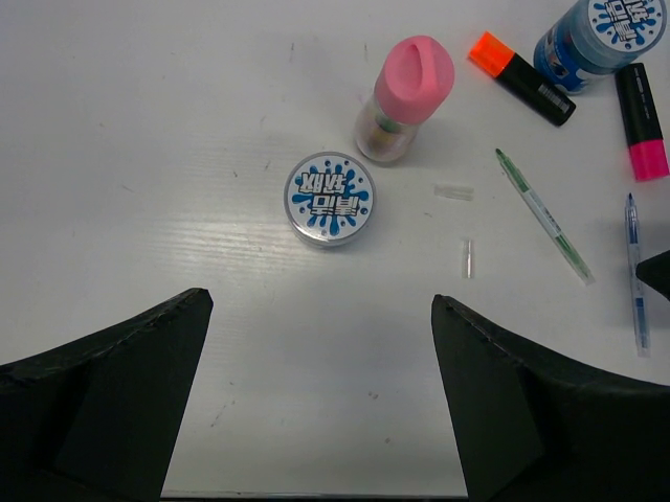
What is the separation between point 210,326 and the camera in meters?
0.337

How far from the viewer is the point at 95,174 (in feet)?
1.101

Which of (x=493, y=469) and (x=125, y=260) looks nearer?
(x=493, y=469)

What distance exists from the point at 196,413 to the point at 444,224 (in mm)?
260

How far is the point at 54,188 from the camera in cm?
33.3

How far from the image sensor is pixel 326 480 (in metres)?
0.338

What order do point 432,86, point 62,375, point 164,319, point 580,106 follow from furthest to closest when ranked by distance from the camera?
1. point 580,106
2. point 432,86
3. point 164,319
4. point 62,375

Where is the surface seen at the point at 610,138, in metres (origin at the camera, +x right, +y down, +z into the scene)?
(0.250, -0.105, 0.369)

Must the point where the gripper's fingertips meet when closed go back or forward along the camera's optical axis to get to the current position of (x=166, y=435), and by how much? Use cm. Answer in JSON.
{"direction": "back", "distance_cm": 3.4}

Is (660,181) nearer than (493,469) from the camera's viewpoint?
No

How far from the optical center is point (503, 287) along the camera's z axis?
14.00 inches

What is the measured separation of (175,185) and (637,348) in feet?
1.396

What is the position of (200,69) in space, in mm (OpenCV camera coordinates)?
(-114, -157, 345)

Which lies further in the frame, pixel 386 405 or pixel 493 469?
pixel 386 405

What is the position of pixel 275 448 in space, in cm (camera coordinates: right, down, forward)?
(-4.9, 15.9, 33.6)

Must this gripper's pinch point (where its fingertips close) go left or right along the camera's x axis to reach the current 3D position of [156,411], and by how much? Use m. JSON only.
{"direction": "left", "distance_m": 0.041}

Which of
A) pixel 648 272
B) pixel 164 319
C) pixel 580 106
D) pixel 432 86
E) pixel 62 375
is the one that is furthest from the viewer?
pixel 580 106

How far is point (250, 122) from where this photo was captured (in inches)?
13.64

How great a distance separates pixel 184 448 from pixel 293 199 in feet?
0.731

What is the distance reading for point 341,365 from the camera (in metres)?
0.343

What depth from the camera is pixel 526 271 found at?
0.358m

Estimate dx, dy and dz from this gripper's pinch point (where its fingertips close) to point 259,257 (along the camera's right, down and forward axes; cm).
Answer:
(-5.7, -1.4, 19.3)

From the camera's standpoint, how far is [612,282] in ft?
1.190

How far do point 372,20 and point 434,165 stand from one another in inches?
5.49

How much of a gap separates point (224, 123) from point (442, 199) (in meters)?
0.196

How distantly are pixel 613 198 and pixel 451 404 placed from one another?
33.9 cm

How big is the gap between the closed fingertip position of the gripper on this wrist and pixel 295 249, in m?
0.198
